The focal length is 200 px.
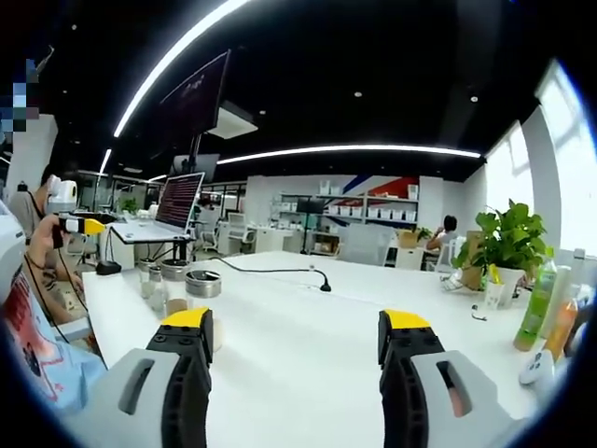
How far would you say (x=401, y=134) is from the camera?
3065 mm

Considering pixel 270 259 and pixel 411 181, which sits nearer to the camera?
pixel 270 259

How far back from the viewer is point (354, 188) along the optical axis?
531.6 centimetres

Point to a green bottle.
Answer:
(534, 303)

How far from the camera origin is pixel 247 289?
1.770 feet

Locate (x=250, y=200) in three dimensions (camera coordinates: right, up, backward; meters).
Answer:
(-1.351, 0.671, -5.592)

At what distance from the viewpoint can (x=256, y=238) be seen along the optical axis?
380.5 centimetres

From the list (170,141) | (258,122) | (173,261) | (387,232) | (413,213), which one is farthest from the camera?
(413,213)

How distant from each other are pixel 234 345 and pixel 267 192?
5.52m

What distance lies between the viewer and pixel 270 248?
3741 mm

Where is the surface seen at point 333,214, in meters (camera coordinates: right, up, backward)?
(1.025, 0.253, -5.431)

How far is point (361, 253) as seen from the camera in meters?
1.57

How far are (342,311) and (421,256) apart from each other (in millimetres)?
2538

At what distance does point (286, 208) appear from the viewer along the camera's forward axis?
5.48 m

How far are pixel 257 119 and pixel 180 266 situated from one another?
3383mm

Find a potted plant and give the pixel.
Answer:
[504,247]

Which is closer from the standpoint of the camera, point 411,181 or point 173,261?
point 173,261

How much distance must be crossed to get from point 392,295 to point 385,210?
4667 mm

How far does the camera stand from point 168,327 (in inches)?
3.01

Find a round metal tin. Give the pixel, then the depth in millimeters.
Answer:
(202, 283), 225 millimeters
